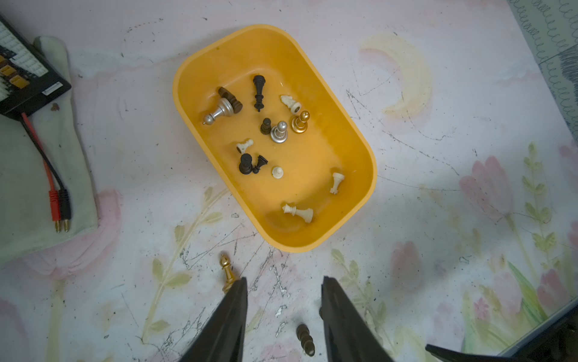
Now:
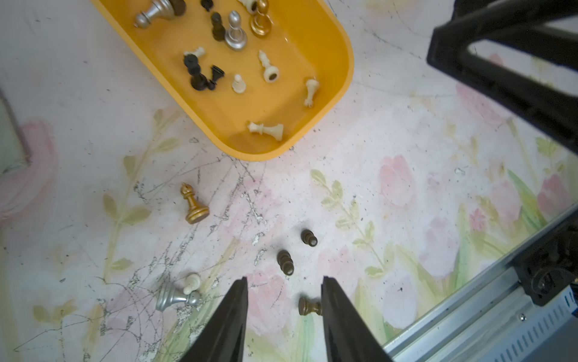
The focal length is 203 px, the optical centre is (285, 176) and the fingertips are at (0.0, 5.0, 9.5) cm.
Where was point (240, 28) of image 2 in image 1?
[285, 130]
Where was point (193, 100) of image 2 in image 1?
[238, 182]
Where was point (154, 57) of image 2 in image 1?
[211, 144]
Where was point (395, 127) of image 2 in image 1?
[406, 215]
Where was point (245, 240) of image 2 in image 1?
[269, 311]
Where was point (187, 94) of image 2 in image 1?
[234, 176]
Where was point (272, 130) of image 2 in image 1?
[303, 213]
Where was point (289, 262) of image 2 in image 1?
[310, 341]
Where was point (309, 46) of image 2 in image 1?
[338, 146]
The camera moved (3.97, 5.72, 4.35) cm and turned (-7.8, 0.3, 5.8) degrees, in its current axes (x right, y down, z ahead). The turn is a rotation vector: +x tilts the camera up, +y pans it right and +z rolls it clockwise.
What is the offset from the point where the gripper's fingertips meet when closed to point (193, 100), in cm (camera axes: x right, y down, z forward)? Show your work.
In image 1: (238, 182)
Lens distortion: small, but non-square pixels can throw off triangulation
Depth by eye ≈ 23.0 cm
Right of the camera ≈ -10.4 cm
Down from the camera ≈ -8.0 cm
Offset = (right, down, depth) − fingertips = (-10.4, -8.0, 23.0) − (0.0, 5.0, 9.5) = (-10.4, -13.0, 13.5) cm
If I closed now, would that point be between the fingertips? no
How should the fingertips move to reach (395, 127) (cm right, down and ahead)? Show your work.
In image 1: (406, 215)
Lens distortion: small, but non-square pixels can throw off triangulation
Depth by eye ≈ 27.8 cm
Right of the camera ≈ 15.2 cm
Down from the camera ≈ -6.2 cm
Offset = (right, down, depth) − fingertips = (15.2, -6.2, 27.8) − (0.0, 5.0, 9.5) = (15.2, -11.2, 18.3) cm
If I closed now, would that point be between the fingertips? no
